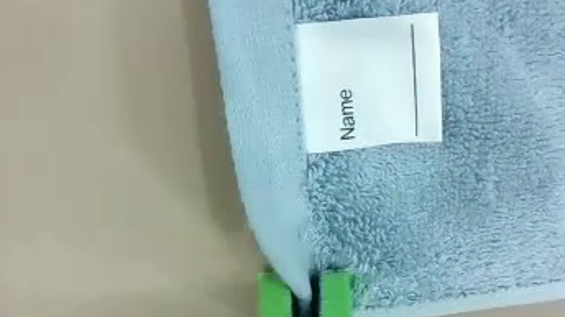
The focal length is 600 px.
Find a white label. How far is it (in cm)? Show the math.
Position in the image: (368, 71)
Opposite edges: (301, 89), (438, 77)
Size in the image = √((438 - 301)² + (89 - 77)²) = 138 px
True size ≈ 3.3 cm
Distance = focal length · true size / size in the image = 600 · 3.3 / 138 = 14.3 cm
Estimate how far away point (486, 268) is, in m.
0.159
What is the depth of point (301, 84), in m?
0.135
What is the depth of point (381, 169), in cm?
14.6
